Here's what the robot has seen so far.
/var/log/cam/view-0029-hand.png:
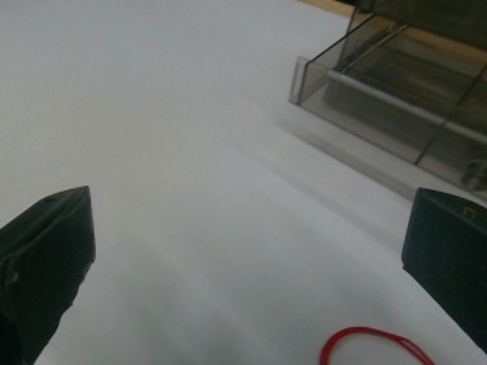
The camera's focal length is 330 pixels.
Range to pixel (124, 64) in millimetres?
283

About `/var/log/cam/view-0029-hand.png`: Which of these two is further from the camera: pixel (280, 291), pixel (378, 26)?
pixel (378, 26)

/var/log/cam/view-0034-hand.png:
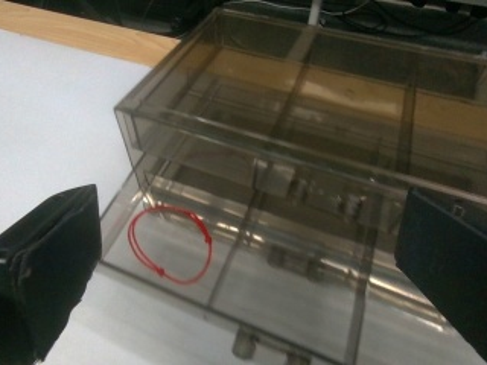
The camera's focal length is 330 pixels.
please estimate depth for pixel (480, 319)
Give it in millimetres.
71

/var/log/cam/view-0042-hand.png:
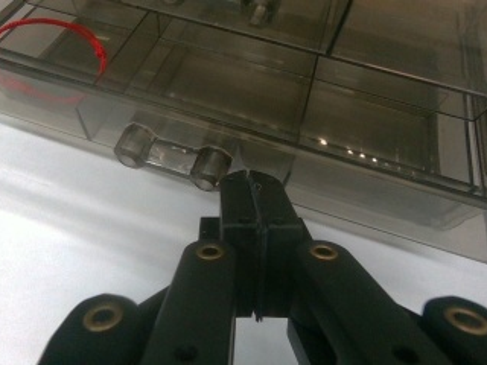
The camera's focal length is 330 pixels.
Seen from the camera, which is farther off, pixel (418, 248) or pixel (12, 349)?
pixel (418, 248)

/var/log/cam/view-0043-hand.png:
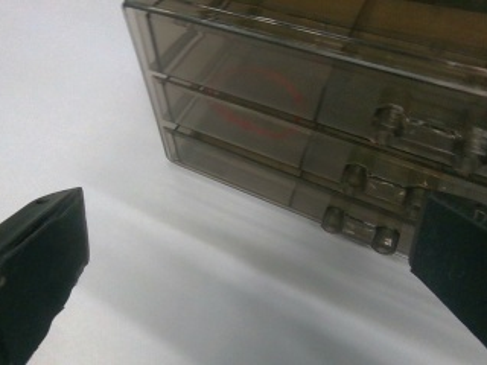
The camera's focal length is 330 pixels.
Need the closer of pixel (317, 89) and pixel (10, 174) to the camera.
pixel (317, 89)

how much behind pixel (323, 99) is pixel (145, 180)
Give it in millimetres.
81

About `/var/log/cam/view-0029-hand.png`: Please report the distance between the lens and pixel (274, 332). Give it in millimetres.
147

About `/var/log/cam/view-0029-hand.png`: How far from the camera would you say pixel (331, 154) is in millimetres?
231

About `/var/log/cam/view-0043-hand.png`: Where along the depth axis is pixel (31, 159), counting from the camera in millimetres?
211

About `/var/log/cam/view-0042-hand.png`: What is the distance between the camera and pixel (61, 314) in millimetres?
123

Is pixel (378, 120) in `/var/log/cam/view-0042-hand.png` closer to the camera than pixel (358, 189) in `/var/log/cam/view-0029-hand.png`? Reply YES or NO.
YES

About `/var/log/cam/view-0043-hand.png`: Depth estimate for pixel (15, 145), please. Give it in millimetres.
217

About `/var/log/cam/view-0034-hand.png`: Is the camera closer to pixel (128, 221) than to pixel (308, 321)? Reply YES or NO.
NO

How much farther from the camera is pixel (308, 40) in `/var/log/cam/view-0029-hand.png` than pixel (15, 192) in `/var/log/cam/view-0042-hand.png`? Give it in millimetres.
201

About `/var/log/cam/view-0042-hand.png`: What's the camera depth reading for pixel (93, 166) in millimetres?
156

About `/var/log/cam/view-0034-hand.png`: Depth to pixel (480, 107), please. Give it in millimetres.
228

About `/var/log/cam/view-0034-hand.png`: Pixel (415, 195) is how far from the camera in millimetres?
88

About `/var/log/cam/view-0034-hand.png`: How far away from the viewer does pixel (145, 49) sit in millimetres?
412

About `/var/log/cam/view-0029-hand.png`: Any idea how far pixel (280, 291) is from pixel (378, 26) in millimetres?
173

